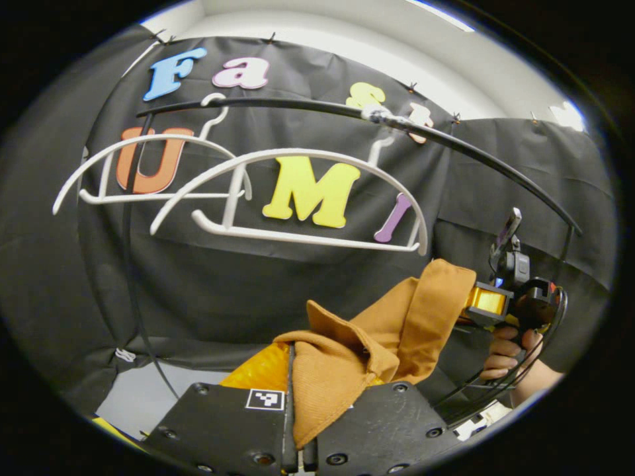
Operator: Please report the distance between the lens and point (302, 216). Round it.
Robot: ~0.77 meters
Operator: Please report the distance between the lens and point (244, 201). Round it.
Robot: ~0.69 meters
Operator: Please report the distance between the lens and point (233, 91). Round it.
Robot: ~0.56 meters
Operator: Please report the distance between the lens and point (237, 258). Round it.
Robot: ~0.69 meters
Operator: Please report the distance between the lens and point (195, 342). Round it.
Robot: ~0.71 meters
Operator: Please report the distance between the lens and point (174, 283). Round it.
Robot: ~0.63 meters
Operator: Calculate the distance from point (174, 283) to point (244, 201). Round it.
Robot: ~0.43 meters
